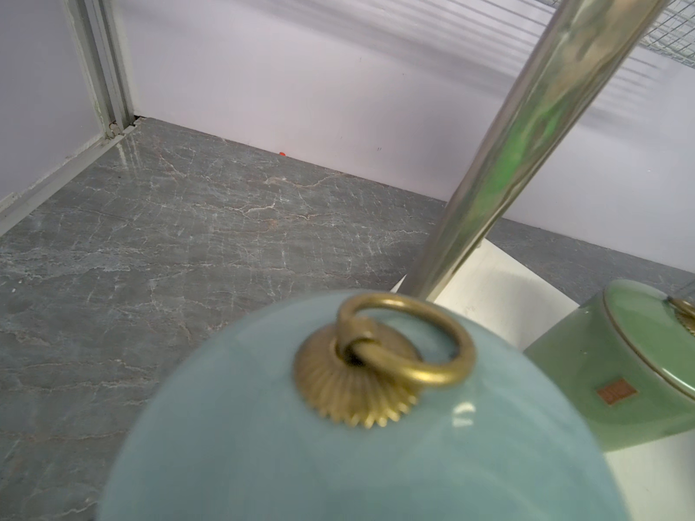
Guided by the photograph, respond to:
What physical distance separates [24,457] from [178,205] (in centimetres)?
23.3

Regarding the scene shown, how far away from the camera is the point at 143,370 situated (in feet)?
0.715

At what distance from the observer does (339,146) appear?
47.5cm

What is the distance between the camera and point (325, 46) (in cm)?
38.9

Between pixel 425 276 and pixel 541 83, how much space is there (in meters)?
0.105

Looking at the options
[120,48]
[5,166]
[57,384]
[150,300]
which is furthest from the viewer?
[120,48]

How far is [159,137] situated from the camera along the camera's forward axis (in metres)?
0.402

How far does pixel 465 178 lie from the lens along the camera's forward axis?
0.483ft

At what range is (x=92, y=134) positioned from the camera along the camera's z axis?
39.9 centimetres

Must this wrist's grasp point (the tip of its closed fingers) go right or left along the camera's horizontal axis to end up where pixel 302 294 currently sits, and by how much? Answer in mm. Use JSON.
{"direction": "left", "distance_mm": 46}

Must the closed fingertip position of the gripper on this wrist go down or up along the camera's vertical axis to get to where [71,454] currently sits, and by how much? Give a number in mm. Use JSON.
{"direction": "down", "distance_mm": 62}

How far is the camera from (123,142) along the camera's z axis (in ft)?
1.232

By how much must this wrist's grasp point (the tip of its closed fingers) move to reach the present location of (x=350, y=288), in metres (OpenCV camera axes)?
(0.005, -0.020, 0.229)

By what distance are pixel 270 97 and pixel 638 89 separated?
1.752ft

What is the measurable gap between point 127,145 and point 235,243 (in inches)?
8.31

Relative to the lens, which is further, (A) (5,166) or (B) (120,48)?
(B) (120,48)

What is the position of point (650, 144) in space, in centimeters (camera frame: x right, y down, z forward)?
(48.9, -17.5, 47.5)

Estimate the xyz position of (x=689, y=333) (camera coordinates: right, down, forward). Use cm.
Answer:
(18.7, 3.7, 16.2)

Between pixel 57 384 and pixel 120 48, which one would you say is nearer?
pixel 57 384

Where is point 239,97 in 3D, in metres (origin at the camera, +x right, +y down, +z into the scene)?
(-0.159, -0.225, 0.426)

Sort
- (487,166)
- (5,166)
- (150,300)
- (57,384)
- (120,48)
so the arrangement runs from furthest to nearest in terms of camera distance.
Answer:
(120,48), (5,166), (150,300), (57,384), (487,166)

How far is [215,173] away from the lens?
389mm

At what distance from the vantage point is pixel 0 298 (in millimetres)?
221

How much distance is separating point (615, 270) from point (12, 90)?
87.8cm

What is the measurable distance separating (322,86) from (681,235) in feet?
2.404

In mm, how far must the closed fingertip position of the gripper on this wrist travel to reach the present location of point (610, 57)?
149

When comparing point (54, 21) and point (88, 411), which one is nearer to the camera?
point (88, 411)
